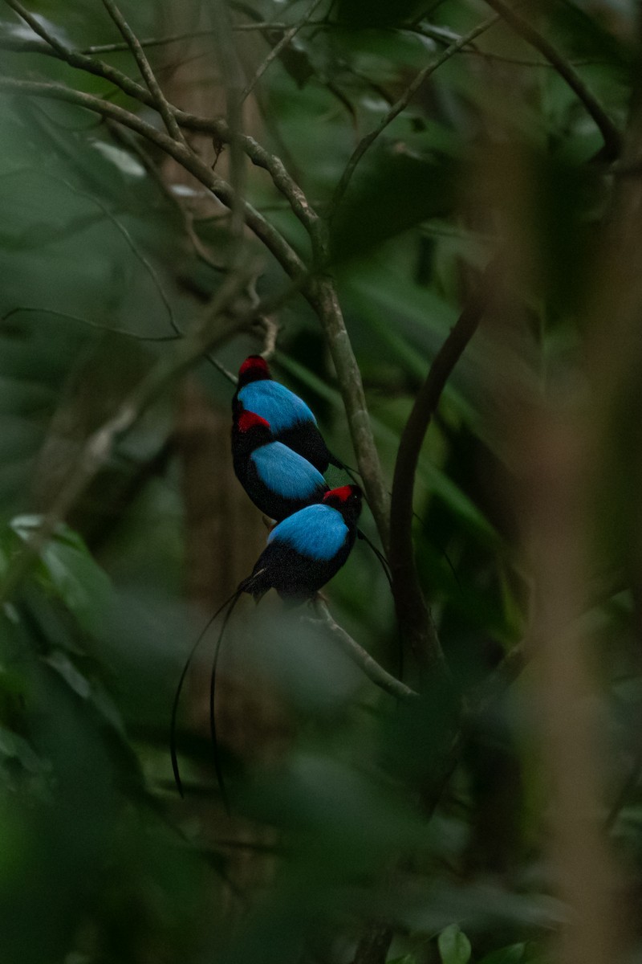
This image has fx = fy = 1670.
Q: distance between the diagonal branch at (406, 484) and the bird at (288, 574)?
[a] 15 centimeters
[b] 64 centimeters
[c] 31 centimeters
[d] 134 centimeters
a
